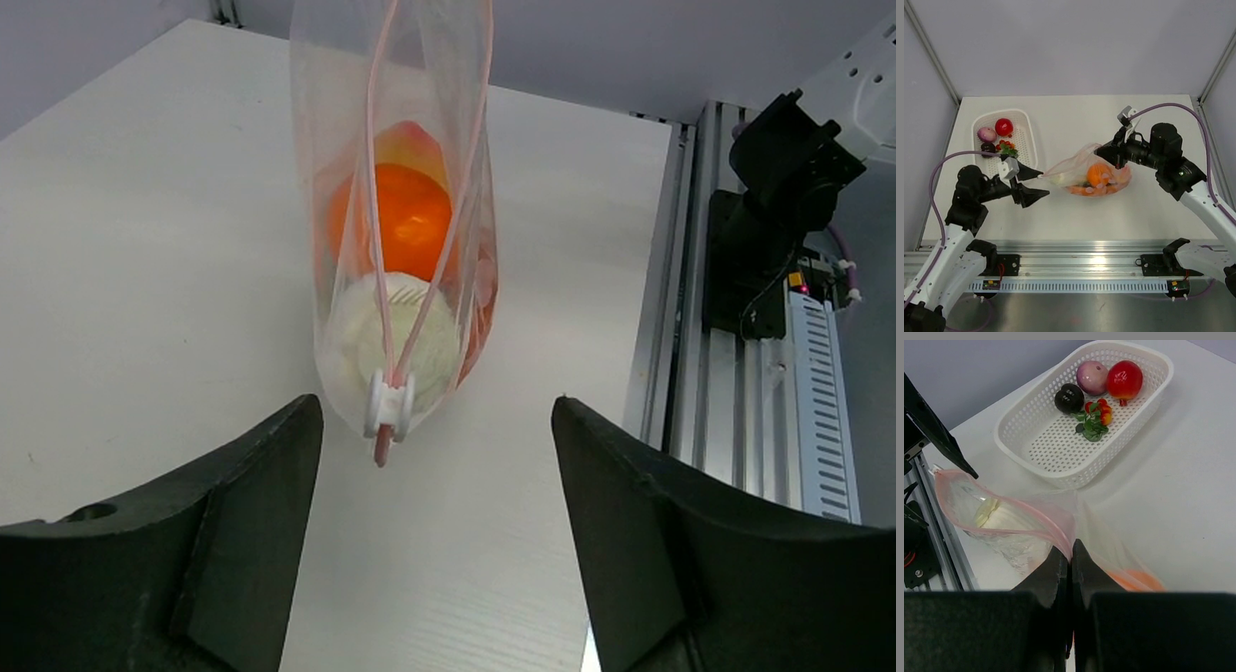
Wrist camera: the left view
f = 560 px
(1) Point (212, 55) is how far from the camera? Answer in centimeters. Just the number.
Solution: 74.7
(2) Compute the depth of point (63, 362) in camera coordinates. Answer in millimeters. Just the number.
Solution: 434
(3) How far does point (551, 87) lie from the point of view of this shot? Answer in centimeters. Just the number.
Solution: 79.7
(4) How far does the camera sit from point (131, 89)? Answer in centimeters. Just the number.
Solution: 68.5
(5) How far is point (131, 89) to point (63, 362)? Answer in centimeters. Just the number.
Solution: 42.1
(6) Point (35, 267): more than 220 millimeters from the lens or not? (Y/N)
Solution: Y
